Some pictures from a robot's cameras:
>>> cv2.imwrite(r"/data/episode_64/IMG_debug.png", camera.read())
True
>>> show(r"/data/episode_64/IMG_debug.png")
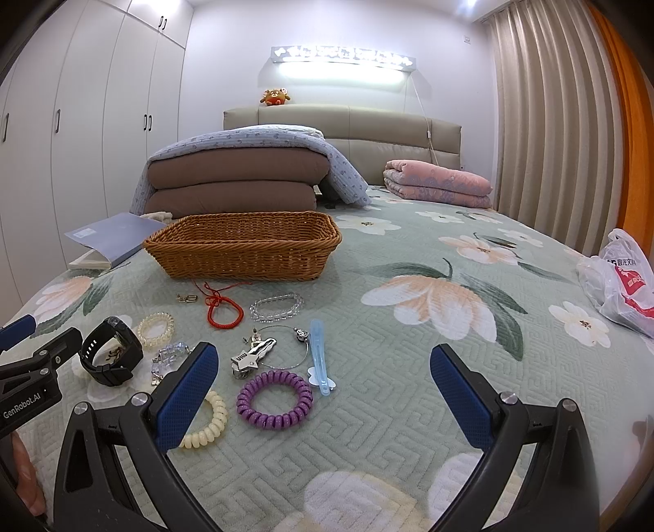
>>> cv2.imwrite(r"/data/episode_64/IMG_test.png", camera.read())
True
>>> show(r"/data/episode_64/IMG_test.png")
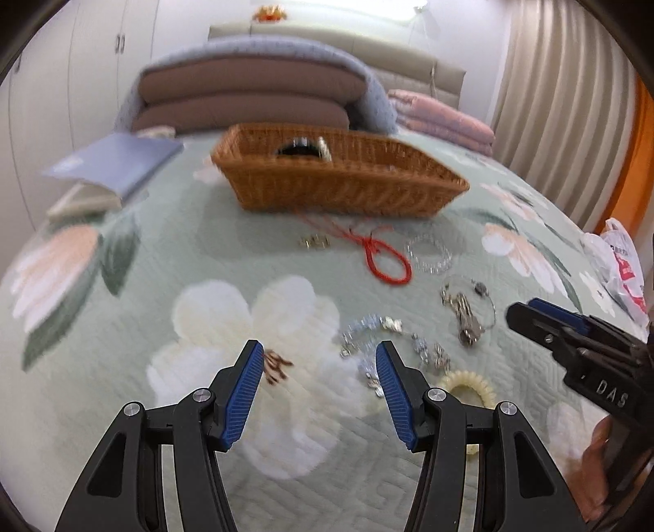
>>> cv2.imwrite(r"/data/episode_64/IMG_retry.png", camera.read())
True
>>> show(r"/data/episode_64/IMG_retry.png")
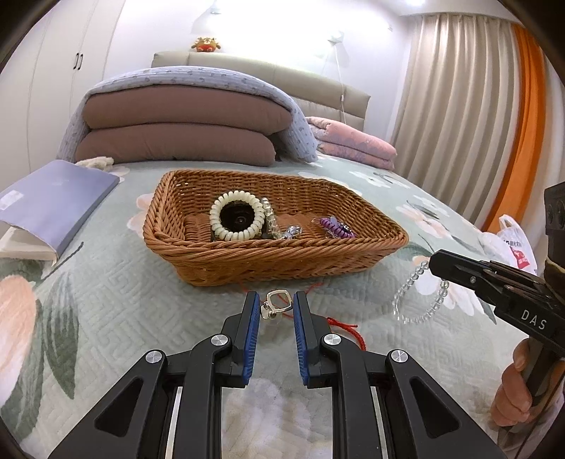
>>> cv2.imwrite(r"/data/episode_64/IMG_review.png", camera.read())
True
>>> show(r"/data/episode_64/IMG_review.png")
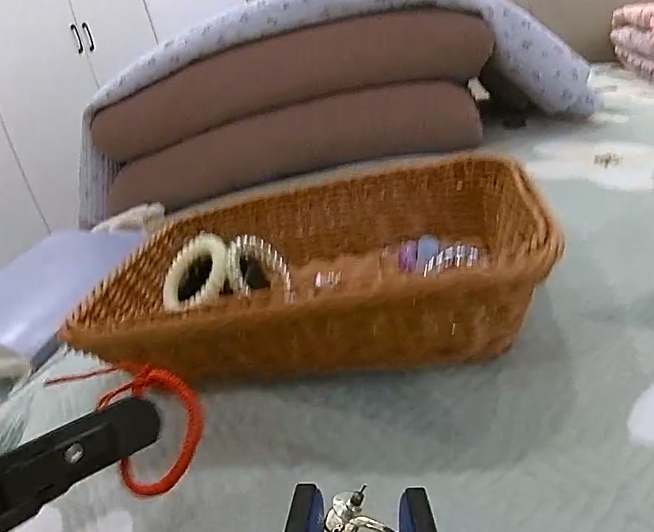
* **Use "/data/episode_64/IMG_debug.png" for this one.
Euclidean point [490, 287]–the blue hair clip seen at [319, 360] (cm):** 30.9
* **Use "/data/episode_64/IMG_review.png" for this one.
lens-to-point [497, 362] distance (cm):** 23.6
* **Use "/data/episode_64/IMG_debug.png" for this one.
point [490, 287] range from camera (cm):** 34.3
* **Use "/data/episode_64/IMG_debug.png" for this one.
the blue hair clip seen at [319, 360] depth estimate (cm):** 20.4
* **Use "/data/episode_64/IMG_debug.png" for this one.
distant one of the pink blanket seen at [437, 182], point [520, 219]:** point [520, 219]
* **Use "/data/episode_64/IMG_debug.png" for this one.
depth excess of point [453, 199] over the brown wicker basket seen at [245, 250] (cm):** 97.4
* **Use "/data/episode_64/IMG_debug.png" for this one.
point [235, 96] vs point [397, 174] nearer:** point [397, 174]
